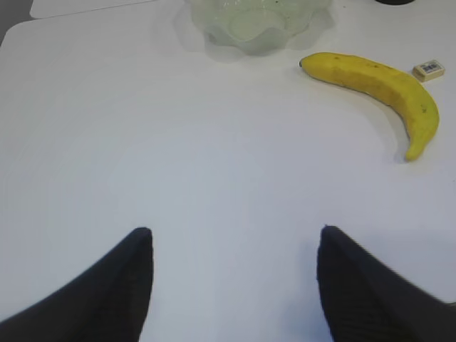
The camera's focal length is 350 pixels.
lateral gap from the jaws to the small eraser near <429, 68>:
Right: 254 mm
gripper-frame in-plane end effector move to the banana near <377, 84>:
Right: 177 mm; up: 3 mm
fingertip plane to the small eraser near <429, 68>:
369 mm
TCP approach distance the banana near <377, 84>:
333 mm
Vertical direction from the tool axis to the small eraser near <429, 68> in wrist view:
Up
